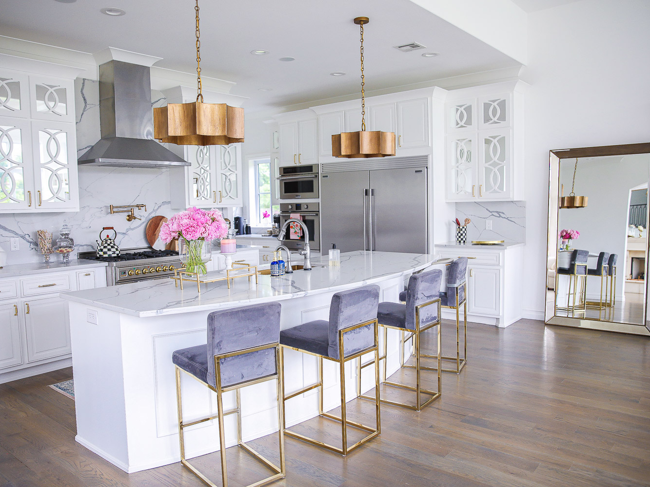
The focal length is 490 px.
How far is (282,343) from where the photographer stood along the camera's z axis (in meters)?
2.80

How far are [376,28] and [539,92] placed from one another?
236 centimetres

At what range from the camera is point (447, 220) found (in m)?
5.79

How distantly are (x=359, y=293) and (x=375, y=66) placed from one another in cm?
324

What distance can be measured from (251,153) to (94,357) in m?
5.69

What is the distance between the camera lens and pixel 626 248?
4915mm

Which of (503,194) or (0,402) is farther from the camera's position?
(503,194)

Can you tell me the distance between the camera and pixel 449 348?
4.42 m

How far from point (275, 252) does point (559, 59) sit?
3.92m

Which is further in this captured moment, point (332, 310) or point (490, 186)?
point (490, 186)

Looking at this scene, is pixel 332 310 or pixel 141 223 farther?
pixel 141 223

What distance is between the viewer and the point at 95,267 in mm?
4250

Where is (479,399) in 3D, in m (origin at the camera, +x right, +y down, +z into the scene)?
(1.05, 1.06, 3.37)

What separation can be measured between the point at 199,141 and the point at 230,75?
275 cm

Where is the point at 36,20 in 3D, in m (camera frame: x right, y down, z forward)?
(-2.16, -1.67, 3.62)

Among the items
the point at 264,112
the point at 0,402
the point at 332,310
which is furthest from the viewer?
the point at 264,112

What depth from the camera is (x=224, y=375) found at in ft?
7.33

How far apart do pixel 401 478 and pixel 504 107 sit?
4.18 m

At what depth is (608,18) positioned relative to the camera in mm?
4929

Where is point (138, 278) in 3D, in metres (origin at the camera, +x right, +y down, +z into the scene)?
(-1.72, 0.33, 4.47)

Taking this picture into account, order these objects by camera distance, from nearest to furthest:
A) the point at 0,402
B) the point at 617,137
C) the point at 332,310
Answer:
the point at 332,310 → the point at 0,402 → the point at 617,137

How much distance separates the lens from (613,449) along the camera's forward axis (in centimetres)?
268

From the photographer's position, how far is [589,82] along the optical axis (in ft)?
16.7
